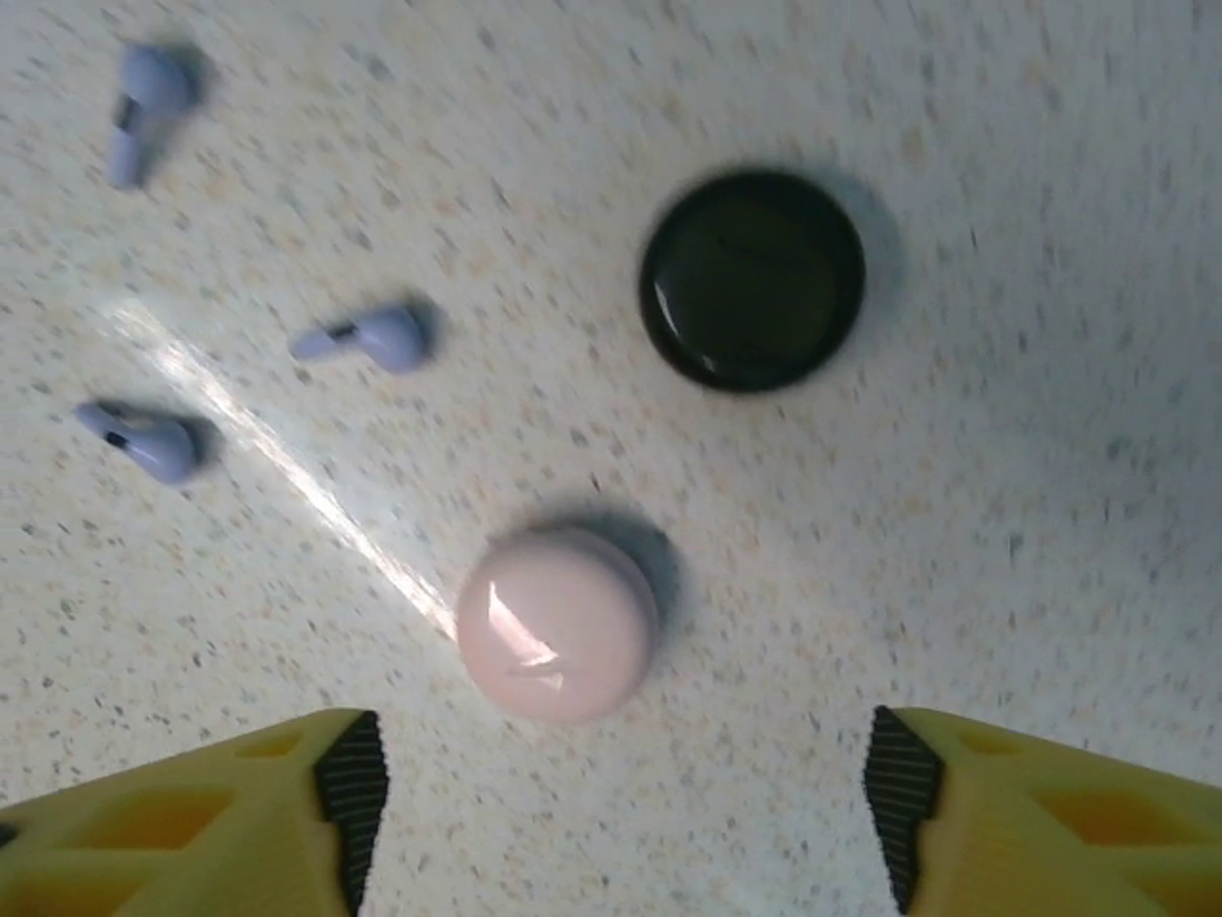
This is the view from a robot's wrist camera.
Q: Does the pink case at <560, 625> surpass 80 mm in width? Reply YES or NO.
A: NO
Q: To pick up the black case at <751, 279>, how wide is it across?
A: About 47 mm
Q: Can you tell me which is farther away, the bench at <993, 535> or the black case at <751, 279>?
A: The bench
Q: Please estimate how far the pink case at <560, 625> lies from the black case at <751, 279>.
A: About 88 mm
